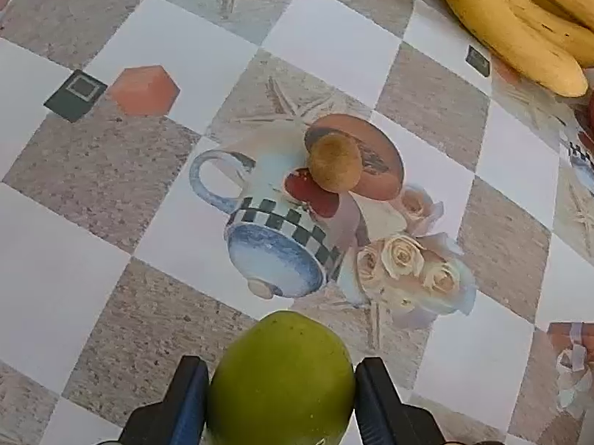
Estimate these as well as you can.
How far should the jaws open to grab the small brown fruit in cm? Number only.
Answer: 2.3
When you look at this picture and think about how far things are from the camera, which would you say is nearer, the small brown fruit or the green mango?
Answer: green mango
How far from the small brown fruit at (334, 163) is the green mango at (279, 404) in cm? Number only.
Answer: 11.2
